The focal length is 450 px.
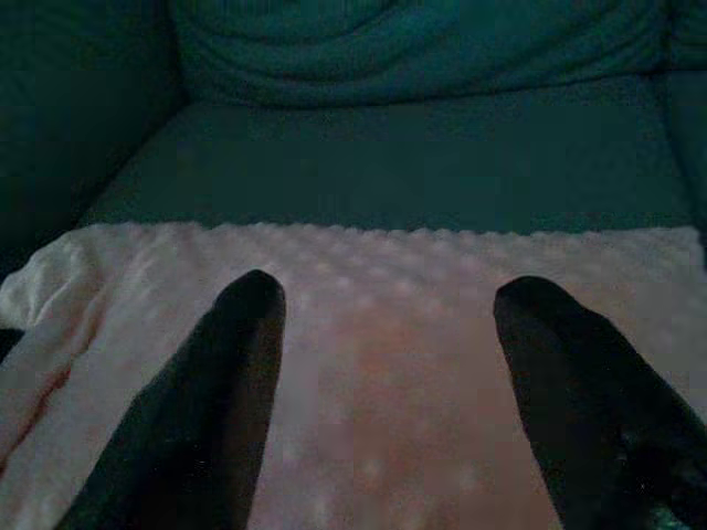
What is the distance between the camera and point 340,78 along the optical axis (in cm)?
46.2

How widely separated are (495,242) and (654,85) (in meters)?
0.27

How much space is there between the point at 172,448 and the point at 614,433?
58mm

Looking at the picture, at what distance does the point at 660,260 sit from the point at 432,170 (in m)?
0.18

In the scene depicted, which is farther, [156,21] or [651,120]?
[156,21]

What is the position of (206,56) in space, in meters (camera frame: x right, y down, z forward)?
(-0.164, -0.227, 0.501)

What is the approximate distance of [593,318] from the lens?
0.263ft

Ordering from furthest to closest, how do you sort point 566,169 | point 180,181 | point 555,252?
point 180,181, point 566,169, point 555,252

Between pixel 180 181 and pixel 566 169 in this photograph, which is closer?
pixel 566 169

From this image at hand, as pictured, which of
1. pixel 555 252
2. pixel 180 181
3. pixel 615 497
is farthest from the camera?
pixel 180 181

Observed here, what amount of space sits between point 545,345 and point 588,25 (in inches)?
16.83

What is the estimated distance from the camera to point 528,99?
421mm

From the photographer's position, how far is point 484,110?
1.387 feet

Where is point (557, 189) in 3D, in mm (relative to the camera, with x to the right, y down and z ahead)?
(155, -54, 341)

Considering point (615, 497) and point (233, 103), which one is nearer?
point (615, 497)

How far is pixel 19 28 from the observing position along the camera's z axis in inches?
15.05

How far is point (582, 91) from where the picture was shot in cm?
41.9

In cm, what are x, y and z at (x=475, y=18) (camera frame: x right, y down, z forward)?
(10.9, -21.7, 40.2)

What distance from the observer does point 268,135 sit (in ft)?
1.54

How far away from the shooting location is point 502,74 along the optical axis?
1.412ft

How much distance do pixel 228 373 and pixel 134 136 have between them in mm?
491

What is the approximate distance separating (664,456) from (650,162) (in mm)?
360

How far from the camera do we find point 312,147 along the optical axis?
0.44 m
